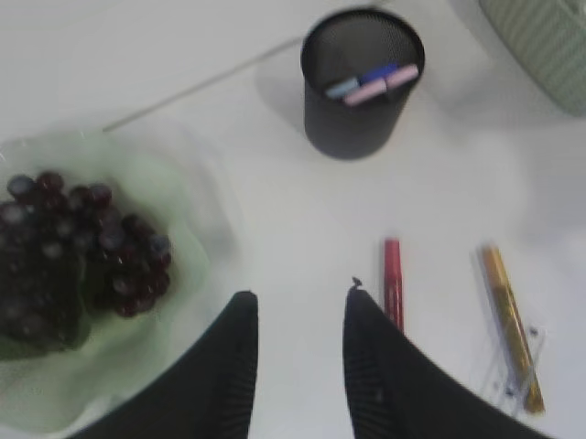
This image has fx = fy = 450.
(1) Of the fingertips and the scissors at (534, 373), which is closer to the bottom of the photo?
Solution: the scissors at (534, 373)
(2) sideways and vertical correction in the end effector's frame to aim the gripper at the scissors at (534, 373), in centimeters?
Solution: right: 17.1 centimeters, then down: 16.0 centimeters
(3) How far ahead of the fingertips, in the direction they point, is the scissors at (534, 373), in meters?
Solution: 0.163 meters
